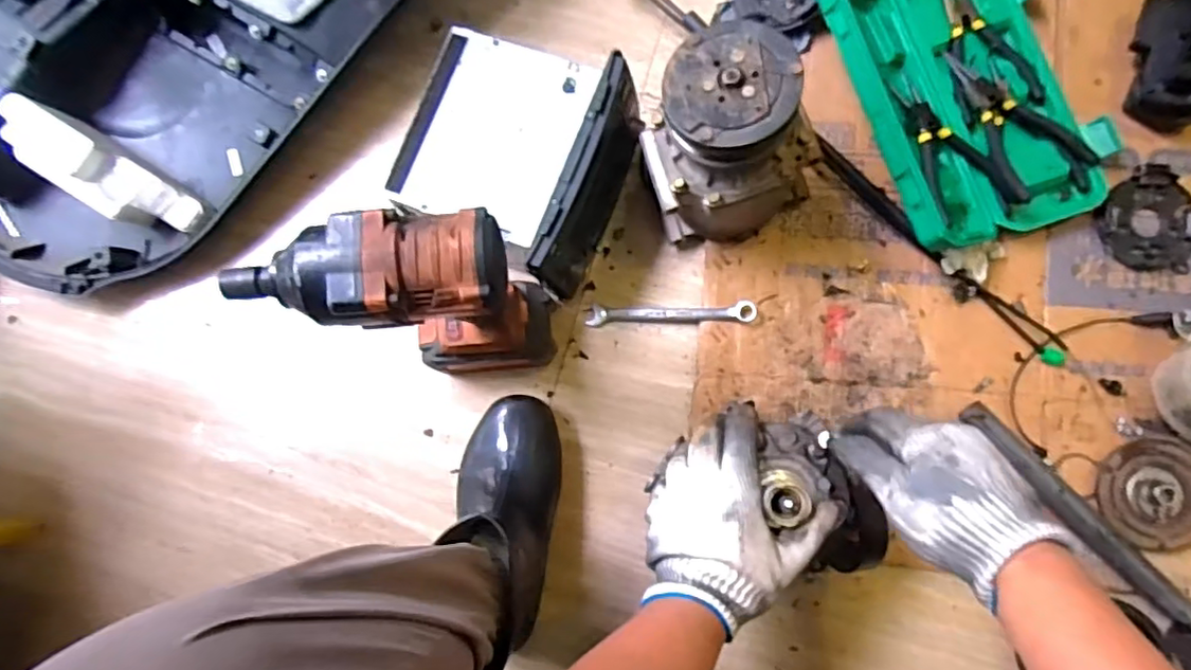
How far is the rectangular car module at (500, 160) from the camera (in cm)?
62.3
